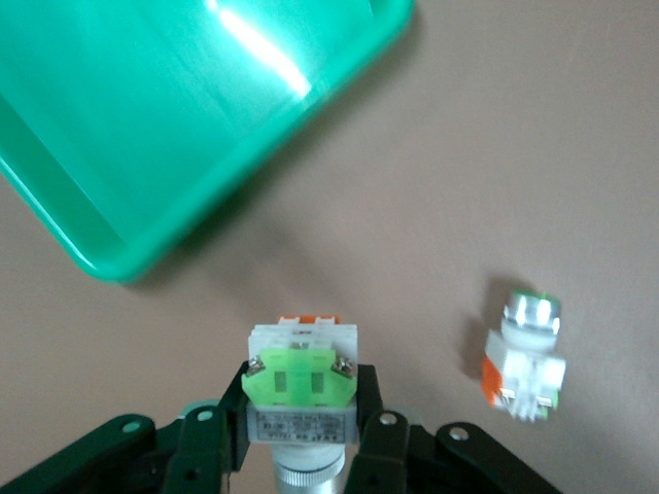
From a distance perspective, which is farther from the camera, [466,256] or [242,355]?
[242,355]

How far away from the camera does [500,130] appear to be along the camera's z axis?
0.22 m

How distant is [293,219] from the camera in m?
0.24

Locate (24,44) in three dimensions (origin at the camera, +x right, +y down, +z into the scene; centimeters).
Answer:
(-19.8, -13.2, 25.4)

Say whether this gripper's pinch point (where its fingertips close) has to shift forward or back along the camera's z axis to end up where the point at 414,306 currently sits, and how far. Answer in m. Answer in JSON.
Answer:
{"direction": "forward", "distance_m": 0.076}

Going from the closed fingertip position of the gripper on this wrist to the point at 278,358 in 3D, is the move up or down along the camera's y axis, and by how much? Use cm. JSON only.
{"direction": "up", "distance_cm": 3.0}

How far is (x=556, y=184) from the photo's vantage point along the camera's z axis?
0.22 m

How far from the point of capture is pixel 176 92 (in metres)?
0.24

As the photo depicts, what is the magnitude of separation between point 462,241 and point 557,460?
0.14m

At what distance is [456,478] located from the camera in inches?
4.01

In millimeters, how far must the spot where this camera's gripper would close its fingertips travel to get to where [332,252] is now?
100

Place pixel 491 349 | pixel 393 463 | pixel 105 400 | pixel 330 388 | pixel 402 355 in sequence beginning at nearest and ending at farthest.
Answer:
pixel 393 463
pixel 330 388
pixel 491 349
pixel 402 355
pixel 105 400

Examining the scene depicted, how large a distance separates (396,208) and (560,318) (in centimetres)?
11.4

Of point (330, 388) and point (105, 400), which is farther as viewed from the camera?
point (105, 400)

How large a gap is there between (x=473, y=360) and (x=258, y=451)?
0.15 meters

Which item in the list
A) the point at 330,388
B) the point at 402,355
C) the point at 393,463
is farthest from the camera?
the point at 402,355

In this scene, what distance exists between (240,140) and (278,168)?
2.9cm

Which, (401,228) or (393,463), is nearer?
(393,463)

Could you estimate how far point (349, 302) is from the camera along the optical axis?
0.802 ft

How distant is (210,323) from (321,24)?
0.19 metres

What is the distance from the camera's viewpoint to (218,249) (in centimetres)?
25.1

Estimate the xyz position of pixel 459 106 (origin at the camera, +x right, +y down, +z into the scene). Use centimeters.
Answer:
(7.2, -8.2, 22.5)

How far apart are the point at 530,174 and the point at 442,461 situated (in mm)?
175

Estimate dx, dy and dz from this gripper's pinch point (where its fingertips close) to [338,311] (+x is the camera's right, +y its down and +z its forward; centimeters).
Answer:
(1.4, -2.5, 8.2)

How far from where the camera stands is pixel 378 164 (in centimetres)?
23.4

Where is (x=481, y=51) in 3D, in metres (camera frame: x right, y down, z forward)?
(0.083, -0.111, 0.221)

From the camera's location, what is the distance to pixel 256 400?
0.406 ft
